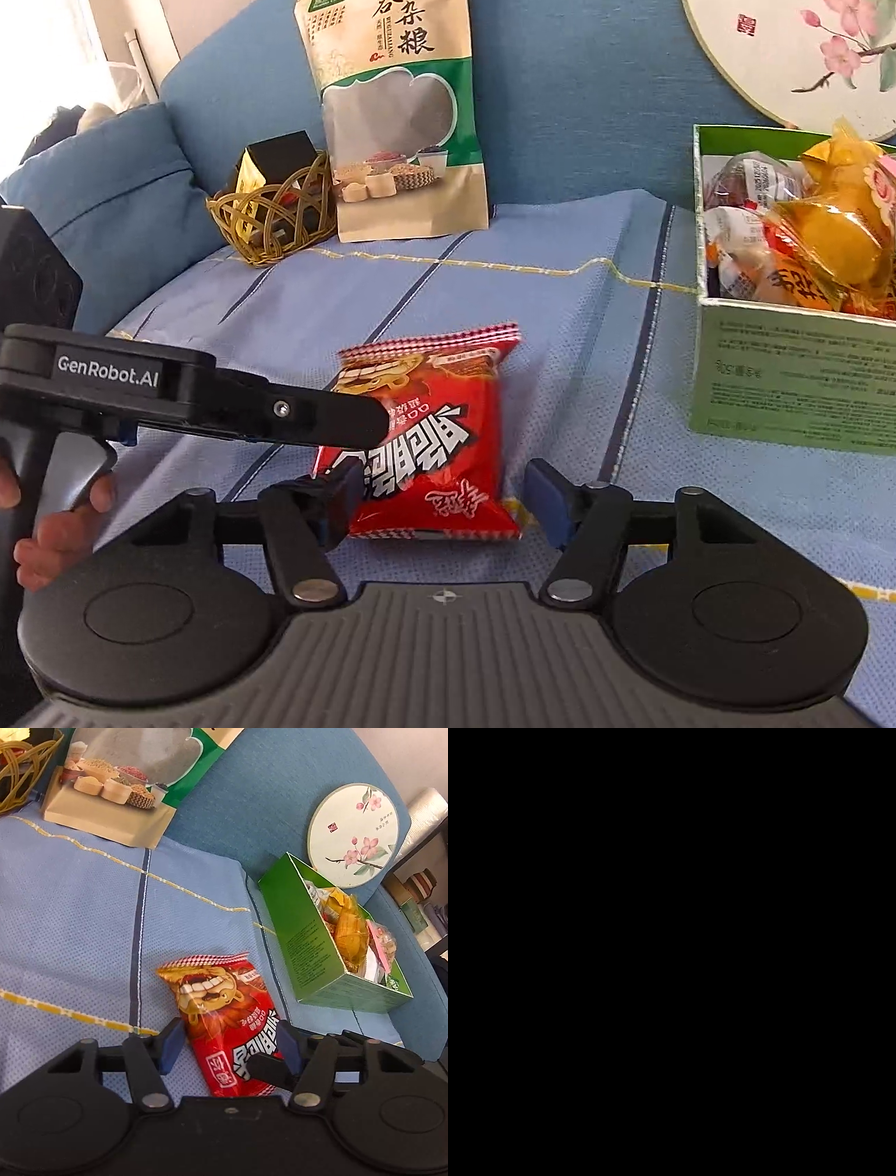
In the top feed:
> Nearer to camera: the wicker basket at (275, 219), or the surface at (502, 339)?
It's the surface at (502, 339).
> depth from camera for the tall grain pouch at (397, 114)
301 mm or so.
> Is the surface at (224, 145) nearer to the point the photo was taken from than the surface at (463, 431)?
nope
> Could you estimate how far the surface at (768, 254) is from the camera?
147 mm, roughly.
